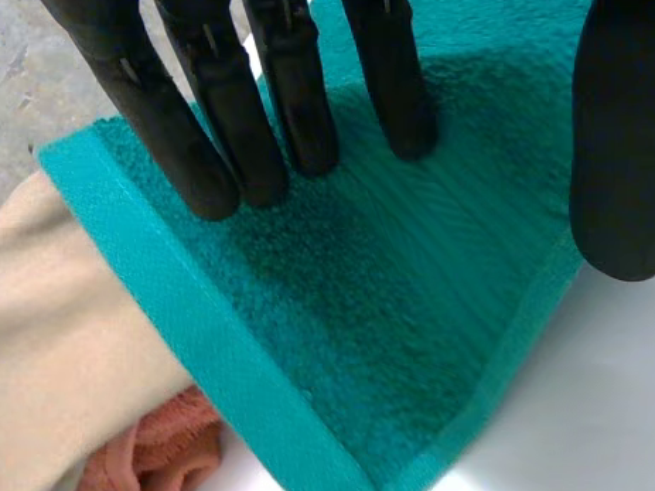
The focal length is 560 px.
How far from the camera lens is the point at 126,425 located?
0.492 feet

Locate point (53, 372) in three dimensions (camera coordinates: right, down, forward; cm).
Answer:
(-7.9, 3.7, 16.5)

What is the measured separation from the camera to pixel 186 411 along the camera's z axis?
177 mm

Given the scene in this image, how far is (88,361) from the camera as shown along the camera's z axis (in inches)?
6.38

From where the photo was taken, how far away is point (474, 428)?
13.4 centimetres

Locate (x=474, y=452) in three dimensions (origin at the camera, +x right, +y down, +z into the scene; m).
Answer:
(0.036, 0.051, 0.132)

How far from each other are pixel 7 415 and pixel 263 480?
0.08m

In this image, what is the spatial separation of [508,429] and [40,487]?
119 millimetres

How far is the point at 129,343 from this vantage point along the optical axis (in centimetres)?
16.1

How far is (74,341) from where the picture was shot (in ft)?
0.55

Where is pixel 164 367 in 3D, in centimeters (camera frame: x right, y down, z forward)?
(-4.4, 3.3, 15.3)

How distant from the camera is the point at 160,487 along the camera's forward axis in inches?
7.67

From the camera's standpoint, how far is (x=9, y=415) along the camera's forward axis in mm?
163

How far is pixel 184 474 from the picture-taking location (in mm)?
203
